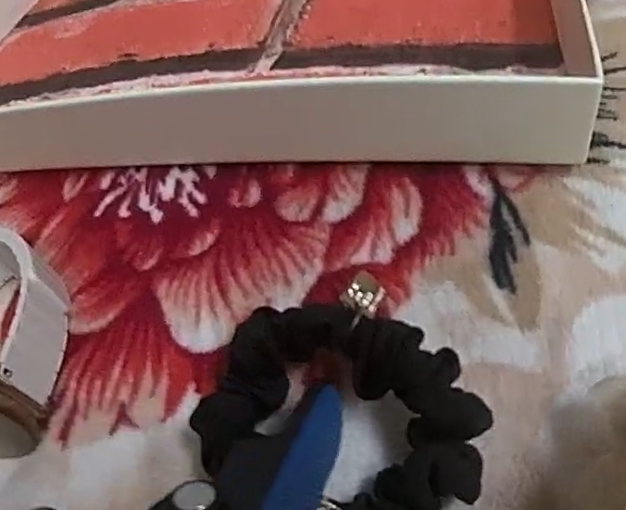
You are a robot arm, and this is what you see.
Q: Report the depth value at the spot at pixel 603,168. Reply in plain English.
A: The range from the camera to the spot at pixel 603,168 is 165 millimetres.
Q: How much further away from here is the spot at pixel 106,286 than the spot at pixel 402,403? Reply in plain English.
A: The distance from the camera to the spot at pixel 106,286 minus the distance to the spot at pixel 402,403 comes out to 44 millimetres.
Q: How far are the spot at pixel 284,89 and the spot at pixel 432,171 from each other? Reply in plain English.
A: As the crow flies, the spot at pixel 284,89 to the spot at pixel 432,171 is 56 millimetres.
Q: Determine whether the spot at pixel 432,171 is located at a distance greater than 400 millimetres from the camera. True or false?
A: false
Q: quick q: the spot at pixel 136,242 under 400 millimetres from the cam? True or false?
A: true
